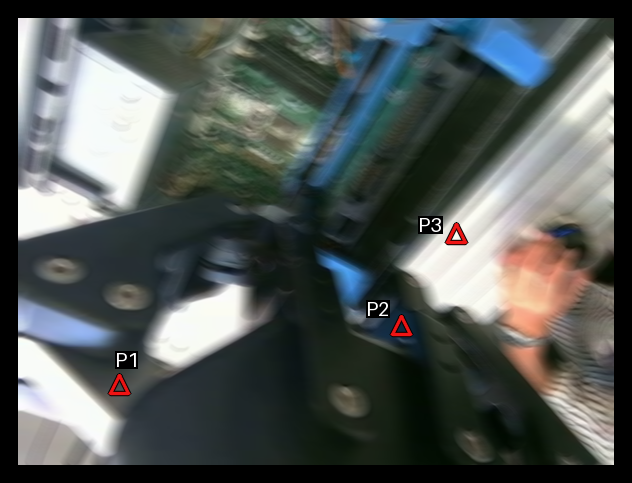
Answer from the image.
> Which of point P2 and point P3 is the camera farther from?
point P3
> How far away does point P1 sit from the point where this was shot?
2.5 inches
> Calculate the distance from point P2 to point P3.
18.4 inches
